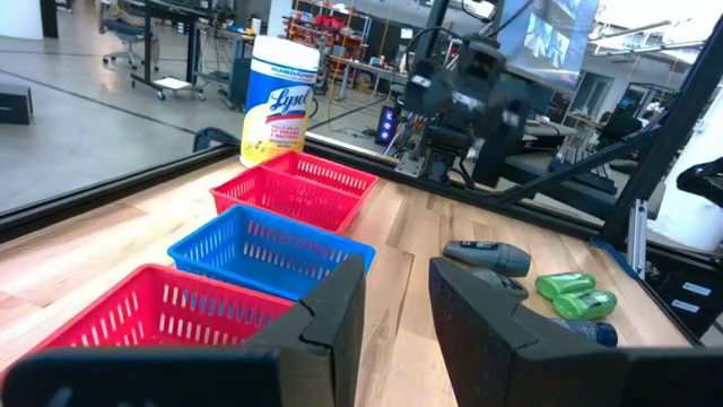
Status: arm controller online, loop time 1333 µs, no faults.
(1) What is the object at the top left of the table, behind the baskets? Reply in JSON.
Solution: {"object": "Lysol wipes container"}
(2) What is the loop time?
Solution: 1333 µs
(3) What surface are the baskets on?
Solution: A light wooden tabletop
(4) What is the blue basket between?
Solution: The blue basket is between two red baskets.
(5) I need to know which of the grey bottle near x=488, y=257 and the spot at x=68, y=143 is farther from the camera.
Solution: The spot at x=68, y=143
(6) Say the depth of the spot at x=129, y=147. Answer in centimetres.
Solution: 243.8 cm
